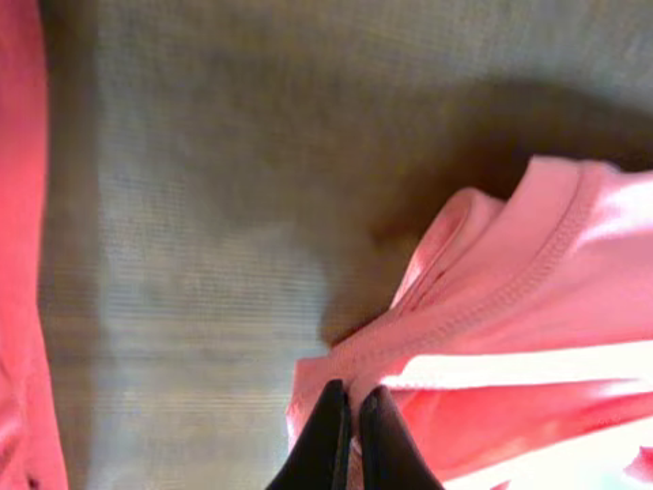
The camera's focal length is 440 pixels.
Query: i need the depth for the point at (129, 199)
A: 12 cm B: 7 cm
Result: A
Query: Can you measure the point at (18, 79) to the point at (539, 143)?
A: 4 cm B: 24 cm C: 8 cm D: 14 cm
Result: D
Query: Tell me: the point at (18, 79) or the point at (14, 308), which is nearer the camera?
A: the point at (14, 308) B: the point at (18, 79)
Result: B
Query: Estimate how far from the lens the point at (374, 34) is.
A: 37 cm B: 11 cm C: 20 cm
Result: B
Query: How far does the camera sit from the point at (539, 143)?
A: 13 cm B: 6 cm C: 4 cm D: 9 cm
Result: A
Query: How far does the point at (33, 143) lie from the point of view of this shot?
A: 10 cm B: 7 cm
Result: A
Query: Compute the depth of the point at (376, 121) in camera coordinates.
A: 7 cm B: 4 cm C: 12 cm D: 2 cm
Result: C
